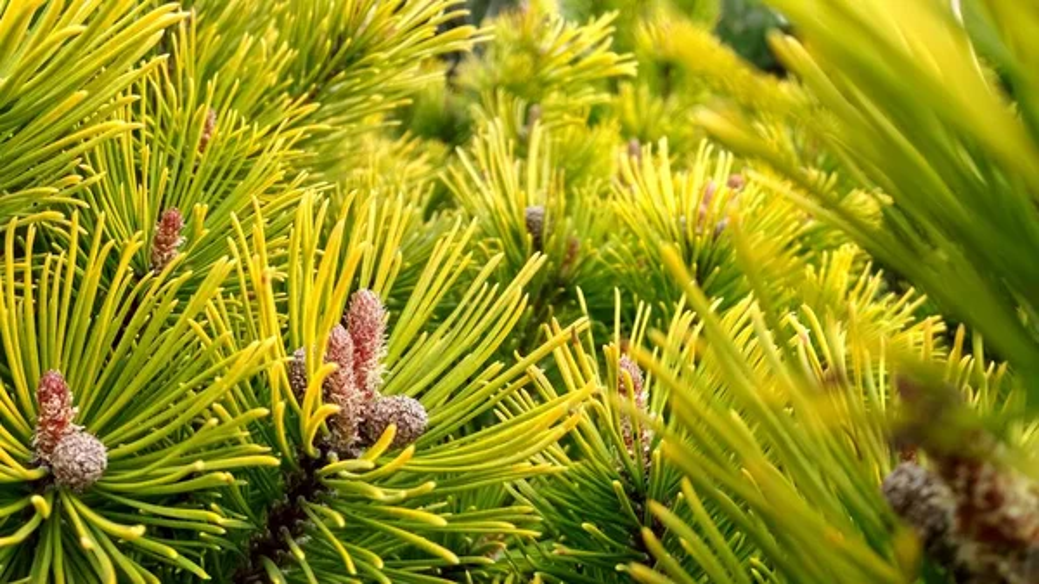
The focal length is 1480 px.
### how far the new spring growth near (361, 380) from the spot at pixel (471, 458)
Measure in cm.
about 2.7 centimeters

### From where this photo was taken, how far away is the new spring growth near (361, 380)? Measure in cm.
about 28.8 centimeters

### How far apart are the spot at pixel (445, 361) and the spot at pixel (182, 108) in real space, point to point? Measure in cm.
about 10.9 centimeters

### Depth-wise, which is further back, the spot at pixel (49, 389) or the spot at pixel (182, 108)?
the spot at pixel (182, 108)

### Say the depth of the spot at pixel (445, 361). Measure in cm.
about 30.3 centimeters

